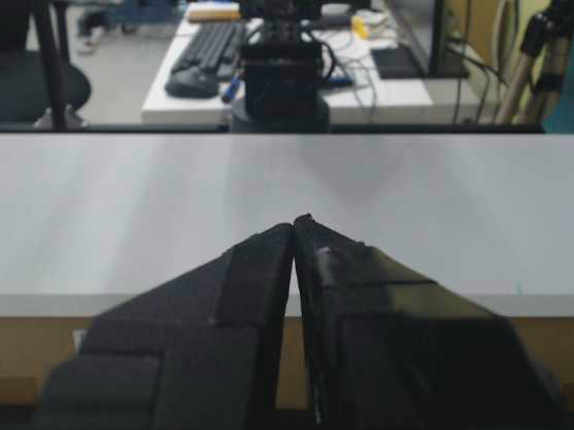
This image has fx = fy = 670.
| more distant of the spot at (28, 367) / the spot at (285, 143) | the spot at (285, 143) |
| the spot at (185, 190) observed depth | 46.8 centimetres |
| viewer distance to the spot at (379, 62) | 136.0 centimetres |
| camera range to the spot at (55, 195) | 46.4 centimetres |
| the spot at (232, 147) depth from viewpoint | 53.2 centimetres |
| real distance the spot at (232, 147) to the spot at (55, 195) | 14.2 centimetres |
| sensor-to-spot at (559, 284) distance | 36.5 centimetres |
